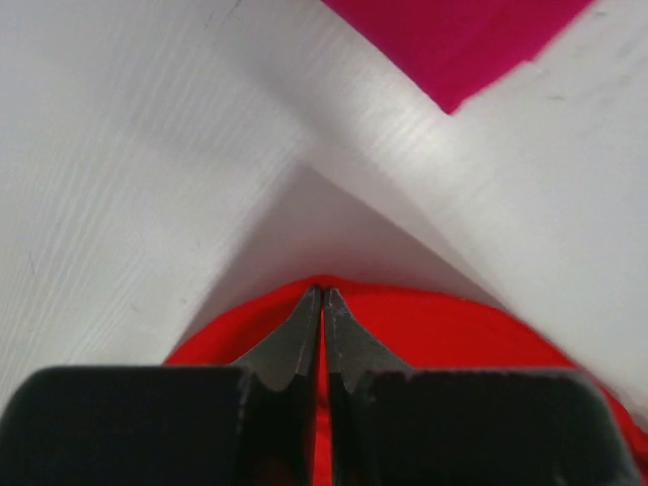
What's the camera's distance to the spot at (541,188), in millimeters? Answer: Approximately 186 mm.
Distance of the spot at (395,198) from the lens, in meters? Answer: Approximately 0.190 m.
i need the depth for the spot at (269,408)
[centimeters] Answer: Approximately 4.4 cm.
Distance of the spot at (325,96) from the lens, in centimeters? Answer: Approximately 15.9 cm.
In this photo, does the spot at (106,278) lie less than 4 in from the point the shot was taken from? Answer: No.
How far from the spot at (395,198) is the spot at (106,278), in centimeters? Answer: Approximately 16.2 cm.
